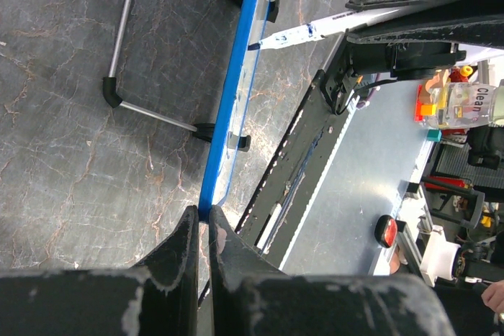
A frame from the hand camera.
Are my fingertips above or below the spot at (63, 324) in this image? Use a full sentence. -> The fingertips appear above the spot at (63, 324) in the image.
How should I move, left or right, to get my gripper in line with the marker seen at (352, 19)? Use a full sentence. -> Measured against the claw, the marker seen at (352, 19) lies right.
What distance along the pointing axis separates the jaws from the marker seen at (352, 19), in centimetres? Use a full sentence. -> Depth-wise, along the approach, the marker seen at (352, 19) lies in front of the fingers by 7.8 centimetres.
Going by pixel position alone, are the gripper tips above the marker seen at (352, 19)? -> No.
